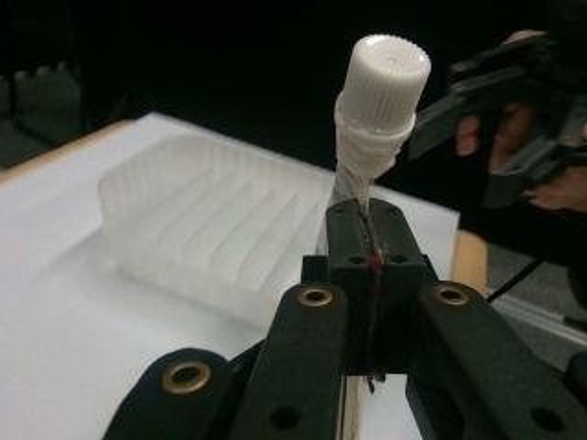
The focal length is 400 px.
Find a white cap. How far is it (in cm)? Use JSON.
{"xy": [384, 77], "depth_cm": 8.3}
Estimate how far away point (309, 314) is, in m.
0.07
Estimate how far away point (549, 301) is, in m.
1.39
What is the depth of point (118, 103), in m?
1.46
